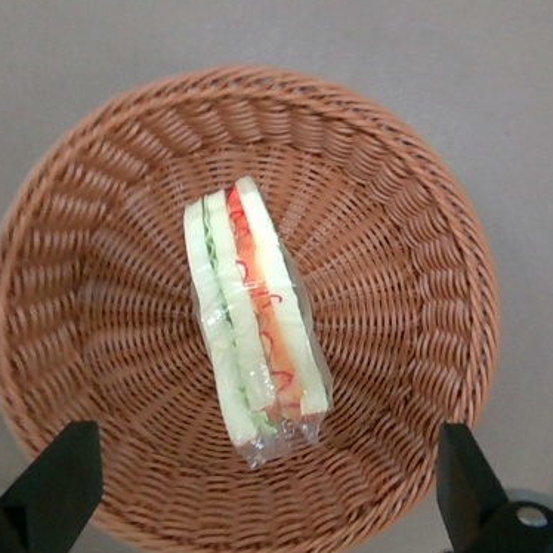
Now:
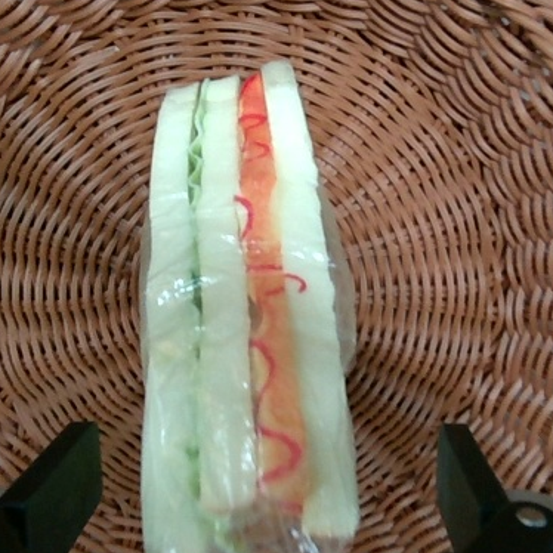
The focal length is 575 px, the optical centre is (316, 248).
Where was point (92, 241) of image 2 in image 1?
[158, 304]
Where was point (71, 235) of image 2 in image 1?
[145, 304]
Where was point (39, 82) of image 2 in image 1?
[107, 217]
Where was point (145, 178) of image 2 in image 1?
[182, 260]
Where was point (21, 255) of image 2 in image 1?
[116, 322]
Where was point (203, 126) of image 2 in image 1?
[210, 225]
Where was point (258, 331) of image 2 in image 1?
[262, 327]
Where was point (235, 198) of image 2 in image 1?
[237, 262]
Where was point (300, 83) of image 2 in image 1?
[261, 182]
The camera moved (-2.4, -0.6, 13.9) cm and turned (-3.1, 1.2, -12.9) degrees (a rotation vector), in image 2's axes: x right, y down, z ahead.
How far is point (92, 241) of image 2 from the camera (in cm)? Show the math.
Same point in image 1: (158, 304)
Lens distortion: small
Without the rotation = (158, 304) rotated by (3.1, -1.2, 12.9) degrees = (140, 235)
Shift in x = 140 − 92 = 48 px
Pixels from centre = 140 − 316 = -176 px
Depth = (focal length × move right − pixels from centre × move ahead) ÷ shift = (575 × (-2.4) − (-176) × 13.9) ÷ 48 = (-1380 − (-2446.4)) ÷ 48 = 1066.4 ÷ 48 = 22.2 cm
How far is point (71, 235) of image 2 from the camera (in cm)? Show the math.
Same point in image 1: (145, 304)
Lens distortion: small
Without the rotation = (145, 304) rotated by (3.1, -1.2, 12.9) degrees = (127, 232)
Shift in x = 127 − 71 = 56 px
Pixels from centre = 127 − 316 = -189 px
Depth = (focal length × move right − pixels from centre × move ahead) ÷ shift = (575 × (-2.4) − (-189) × 13.9) ÷ 56 = (-1380 − (-2627.1)) ÷ 56 = 1247.1 ÷ 56 = 22.3 cm
